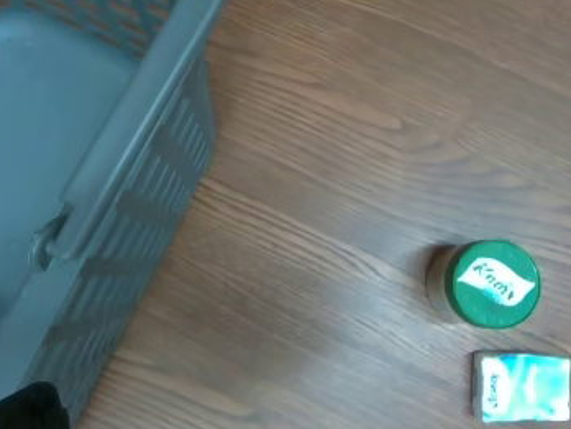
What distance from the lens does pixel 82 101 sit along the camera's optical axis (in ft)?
1.534

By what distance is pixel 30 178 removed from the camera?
461mm

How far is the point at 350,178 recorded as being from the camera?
475 millimetres

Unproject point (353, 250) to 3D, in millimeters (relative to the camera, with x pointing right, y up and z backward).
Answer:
(61, -32, -466)

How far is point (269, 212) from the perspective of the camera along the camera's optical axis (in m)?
0.474

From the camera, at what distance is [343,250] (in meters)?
0.467

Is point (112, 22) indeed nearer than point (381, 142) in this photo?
Yes

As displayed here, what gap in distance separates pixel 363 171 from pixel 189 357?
8.70 inches

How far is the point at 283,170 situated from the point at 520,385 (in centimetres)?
27.1

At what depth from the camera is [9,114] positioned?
468mm

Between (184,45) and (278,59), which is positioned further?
(278,59)

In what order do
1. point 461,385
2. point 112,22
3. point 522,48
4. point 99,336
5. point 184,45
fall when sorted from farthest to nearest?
point 522,48
point 461,385
point 112,22
point 99,336
point 184,45

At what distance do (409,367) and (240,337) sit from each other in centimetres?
14.8

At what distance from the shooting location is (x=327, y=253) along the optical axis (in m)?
0.467

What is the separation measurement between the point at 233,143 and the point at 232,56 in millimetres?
81

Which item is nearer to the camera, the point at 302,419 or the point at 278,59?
the point at 302,419

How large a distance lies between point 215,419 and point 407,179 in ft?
0.872

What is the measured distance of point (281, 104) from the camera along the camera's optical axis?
487 millimetres

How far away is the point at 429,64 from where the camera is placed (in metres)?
0.487

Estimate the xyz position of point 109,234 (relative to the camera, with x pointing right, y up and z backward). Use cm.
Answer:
(-8.8, -1.0, -27.6)

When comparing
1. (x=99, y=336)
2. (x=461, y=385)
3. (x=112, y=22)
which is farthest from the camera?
(x=461, y=385)

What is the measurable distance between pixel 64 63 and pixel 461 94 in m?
0.350

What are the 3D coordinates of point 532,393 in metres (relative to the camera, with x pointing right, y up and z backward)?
(0.202, -0.147, -0.417)
